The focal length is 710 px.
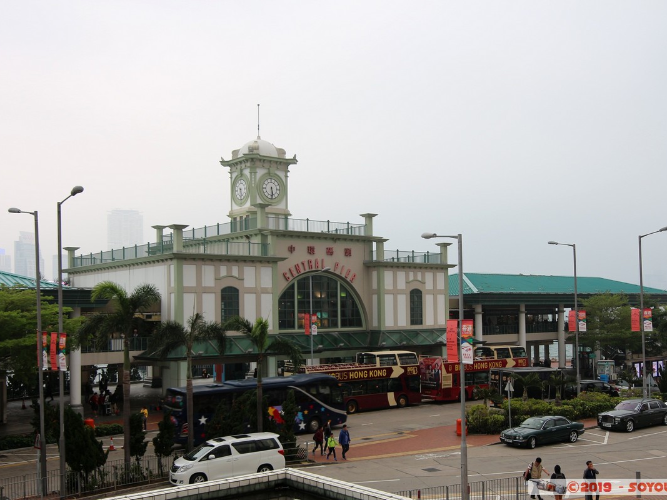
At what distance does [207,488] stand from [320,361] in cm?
3604

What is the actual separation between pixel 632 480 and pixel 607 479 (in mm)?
915

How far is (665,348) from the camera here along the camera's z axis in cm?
7242

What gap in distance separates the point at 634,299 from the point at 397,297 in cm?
3529

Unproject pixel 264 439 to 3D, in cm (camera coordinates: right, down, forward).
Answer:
(-264, 722, 2702)

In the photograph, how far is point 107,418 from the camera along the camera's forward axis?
42269 mm

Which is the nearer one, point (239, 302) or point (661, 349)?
point (239, 302)

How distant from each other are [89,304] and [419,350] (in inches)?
1058

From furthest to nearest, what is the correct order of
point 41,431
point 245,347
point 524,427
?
point 245,347, point 524,427, point 41,431

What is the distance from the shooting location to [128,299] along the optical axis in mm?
29290

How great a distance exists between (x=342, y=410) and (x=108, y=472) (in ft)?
49.6

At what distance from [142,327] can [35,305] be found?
10467 millimetres

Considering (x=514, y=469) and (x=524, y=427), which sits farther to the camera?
(x=524, y=427)

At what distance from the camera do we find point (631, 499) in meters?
22.7

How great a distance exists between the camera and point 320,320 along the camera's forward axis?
178ft

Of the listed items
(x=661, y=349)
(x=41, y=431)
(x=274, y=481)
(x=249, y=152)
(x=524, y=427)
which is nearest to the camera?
(x=274, y=481)

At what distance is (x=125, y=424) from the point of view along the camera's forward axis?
28020 millimetres

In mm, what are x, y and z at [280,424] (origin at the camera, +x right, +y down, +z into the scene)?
(-2467, 8088, 32953)

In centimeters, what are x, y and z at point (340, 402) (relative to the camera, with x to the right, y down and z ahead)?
(38, 833, 3859)

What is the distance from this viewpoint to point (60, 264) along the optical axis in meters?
25.9

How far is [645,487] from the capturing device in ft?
77.2

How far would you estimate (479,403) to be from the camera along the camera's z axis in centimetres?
4765

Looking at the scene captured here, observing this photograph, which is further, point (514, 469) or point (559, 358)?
point (559, 358)
